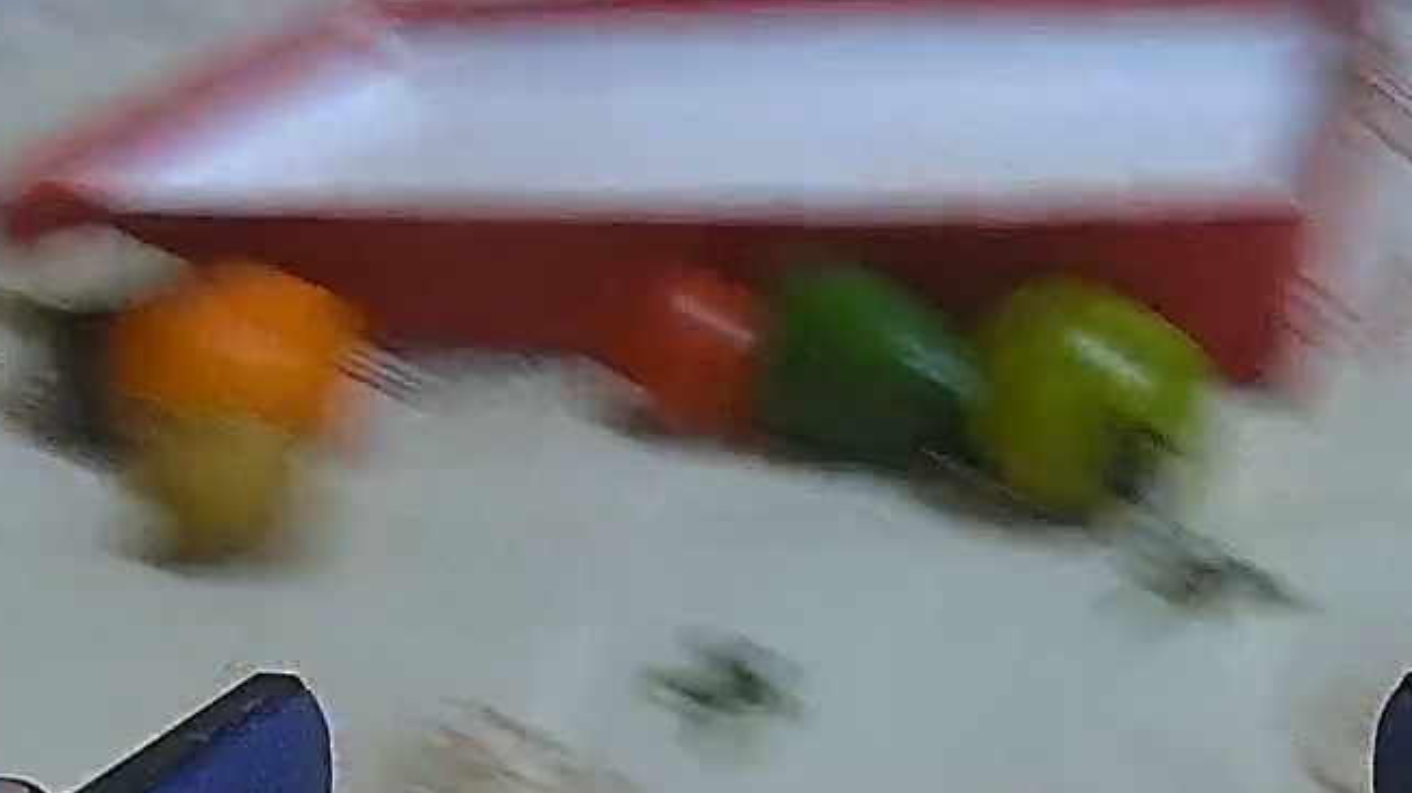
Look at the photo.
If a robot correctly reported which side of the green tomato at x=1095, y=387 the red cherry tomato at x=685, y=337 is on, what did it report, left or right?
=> left
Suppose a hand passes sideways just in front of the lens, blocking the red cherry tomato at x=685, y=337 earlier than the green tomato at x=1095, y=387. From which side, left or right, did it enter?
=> left
